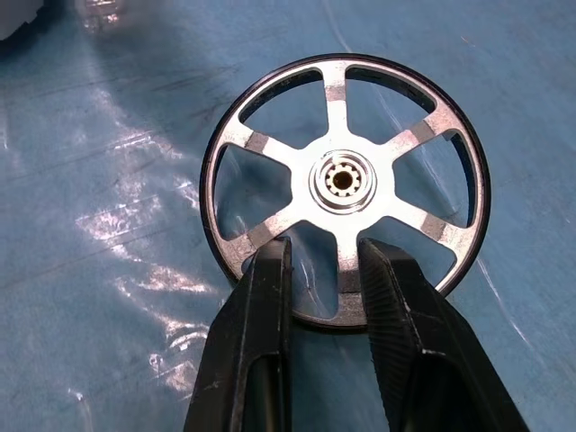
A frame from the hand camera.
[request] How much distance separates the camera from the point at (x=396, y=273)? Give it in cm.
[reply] Roughly 7.6 centimeters.
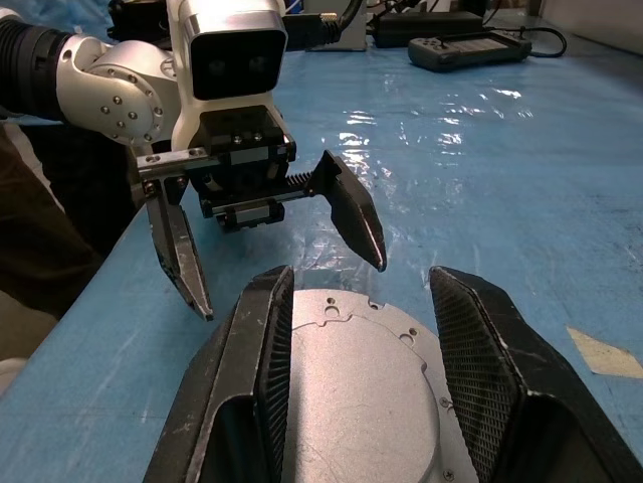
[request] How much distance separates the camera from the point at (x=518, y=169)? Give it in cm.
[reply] Roughly 36.4 centimeters.
